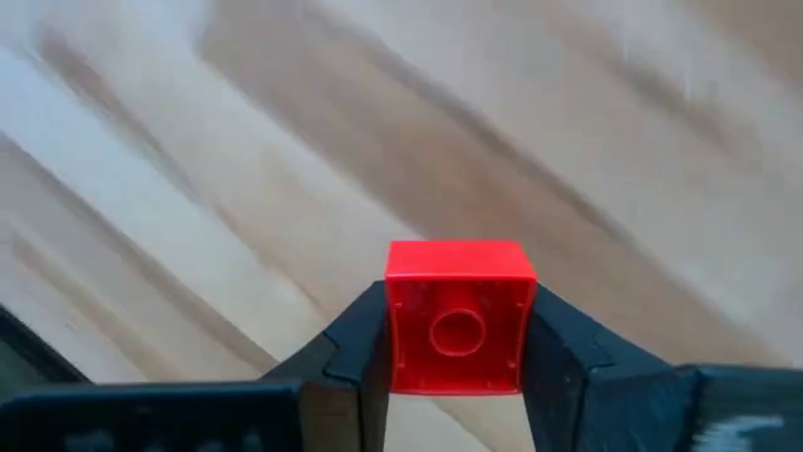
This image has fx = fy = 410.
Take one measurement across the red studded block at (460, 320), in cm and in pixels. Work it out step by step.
Physical size ≈ 3.6 cm
Endpoints: (460, 240), (460, 394)
Size in pixels = 394 − 240 = 154 px
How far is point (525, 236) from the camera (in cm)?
13.3
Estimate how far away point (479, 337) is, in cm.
8.6
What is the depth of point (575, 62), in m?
0.12
